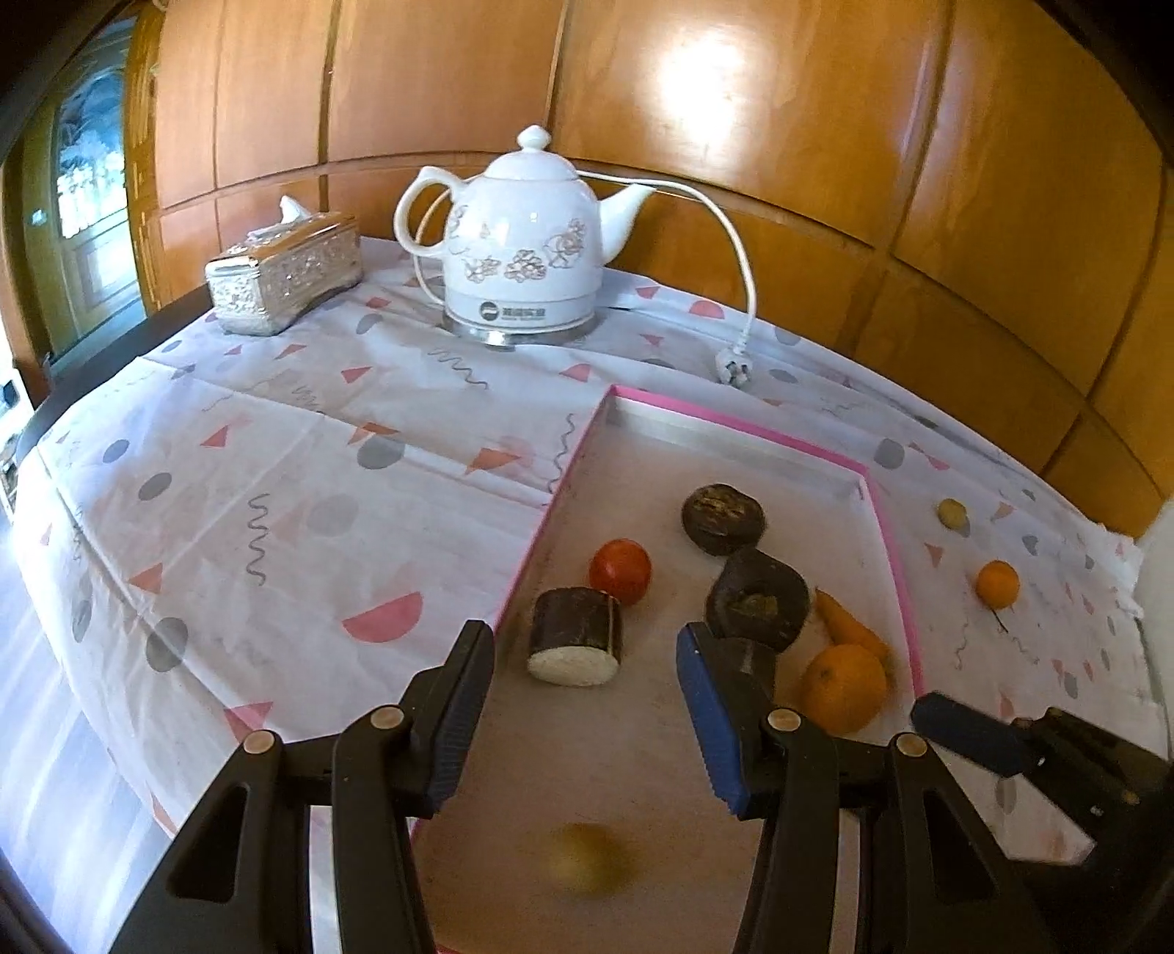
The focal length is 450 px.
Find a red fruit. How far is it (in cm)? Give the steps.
Location: (621, 568)
Edges: (595, 554), (649, 584)
Apparent size = √((649 - 595)² + (584 - 554)²) = 62 px
Actual size ≈ 2.6 cm
Distance from the camera = focal length × actual size / apparent size = 450 × 2.6 / 62 = 18.9 cm
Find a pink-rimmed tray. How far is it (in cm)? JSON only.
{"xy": [613, 753], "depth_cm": 15.1}
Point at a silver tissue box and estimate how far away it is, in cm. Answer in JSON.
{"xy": [283, 269], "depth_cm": 33.7}
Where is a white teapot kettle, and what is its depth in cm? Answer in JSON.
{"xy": [527, 243], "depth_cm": 30.6}
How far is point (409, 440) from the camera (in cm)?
26.2
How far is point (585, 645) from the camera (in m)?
0.15
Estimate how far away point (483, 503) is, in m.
0.23
